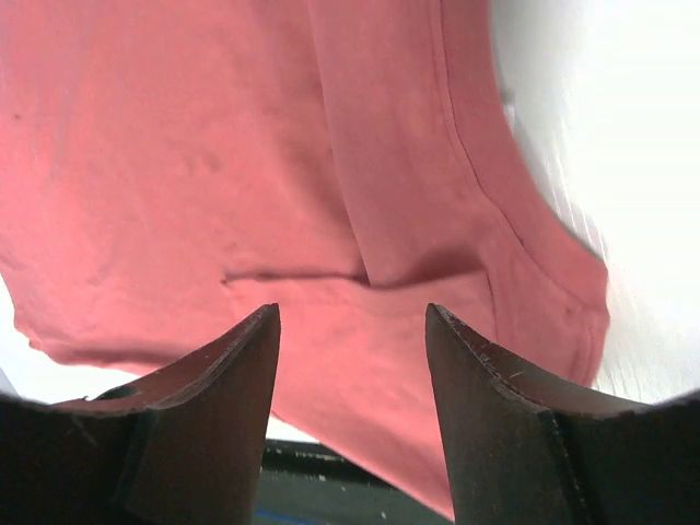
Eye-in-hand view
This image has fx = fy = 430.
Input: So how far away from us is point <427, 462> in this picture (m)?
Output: Close to 0.290 metres.
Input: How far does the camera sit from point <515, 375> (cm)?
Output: Looks like 8.2 centimetres.
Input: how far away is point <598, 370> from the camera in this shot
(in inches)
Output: About 8.6 inches.
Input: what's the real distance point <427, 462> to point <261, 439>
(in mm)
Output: Best guess: 207 millimetres.
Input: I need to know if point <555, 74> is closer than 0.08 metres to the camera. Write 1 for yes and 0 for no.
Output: 0
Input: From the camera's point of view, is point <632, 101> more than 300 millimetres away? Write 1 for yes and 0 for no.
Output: 0
